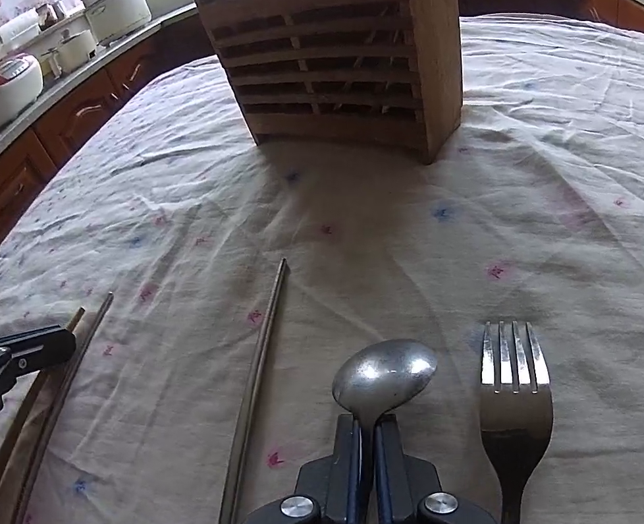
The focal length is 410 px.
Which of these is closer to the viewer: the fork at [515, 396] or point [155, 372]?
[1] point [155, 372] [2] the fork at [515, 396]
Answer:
2
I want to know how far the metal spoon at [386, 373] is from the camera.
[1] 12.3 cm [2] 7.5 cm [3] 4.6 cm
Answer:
1
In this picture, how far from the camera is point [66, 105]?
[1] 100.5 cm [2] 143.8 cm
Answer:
1
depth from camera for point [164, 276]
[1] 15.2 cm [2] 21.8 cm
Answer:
2
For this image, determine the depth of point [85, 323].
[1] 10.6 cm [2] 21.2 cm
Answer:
2
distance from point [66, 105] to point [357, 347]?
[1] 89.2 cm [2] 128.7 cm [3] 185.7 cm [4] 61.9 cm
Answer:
2
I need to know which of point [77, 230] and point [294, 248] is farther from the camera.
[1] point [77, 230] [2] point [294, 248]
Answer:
1
